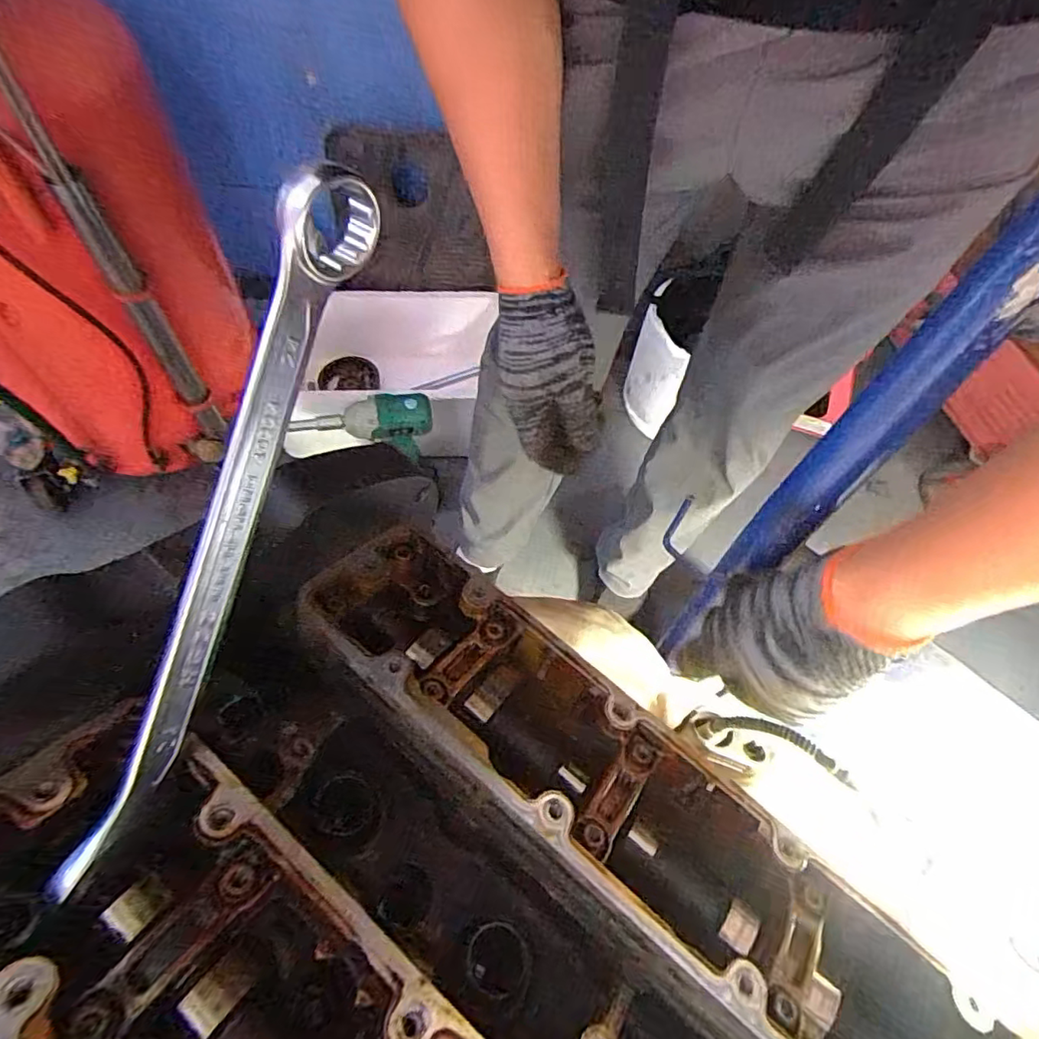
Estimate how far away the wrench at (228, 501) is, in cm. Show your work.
Opposite edges: (322, 166), (81, 881)
Real size across the line of sight: about 25.6 cm
Size in pixels = sqrt((322 - 81)^2 + (881 - 166)^2) = 755 px
Focal length: about 600 px
Distance from the camera = focal length * real size / size in pixels = 600 * 25.6 / 755 = 20.3 cm
